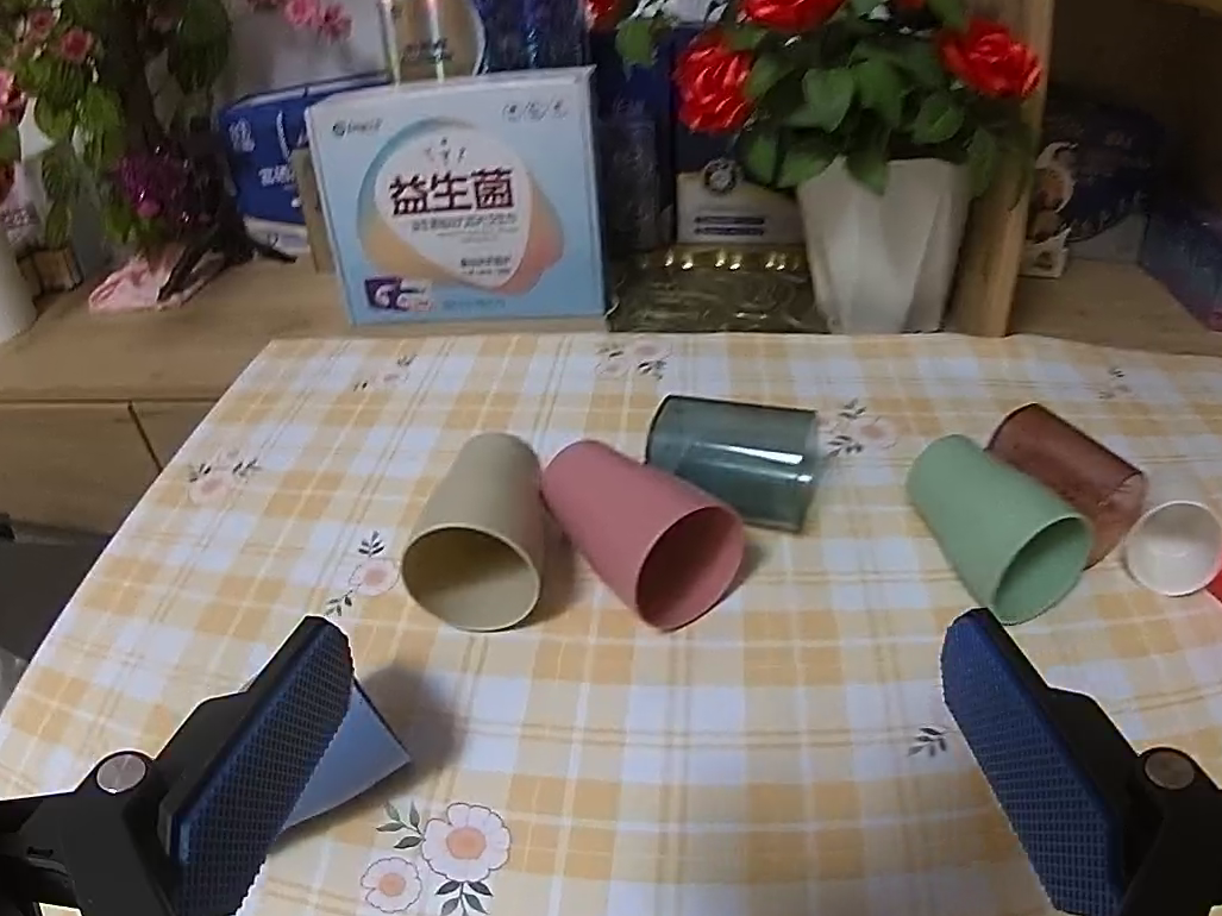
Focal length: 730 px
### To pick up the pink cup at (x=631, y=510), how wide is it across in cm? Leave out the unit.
6

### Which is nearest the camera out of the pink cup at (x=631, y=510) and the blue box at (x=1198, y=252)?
pink cup

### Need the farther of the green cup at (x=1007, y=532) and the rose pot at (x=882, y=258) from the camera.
rose pot

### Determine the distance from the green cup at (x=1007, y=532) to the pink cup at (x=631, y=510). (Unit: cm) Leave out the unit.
19

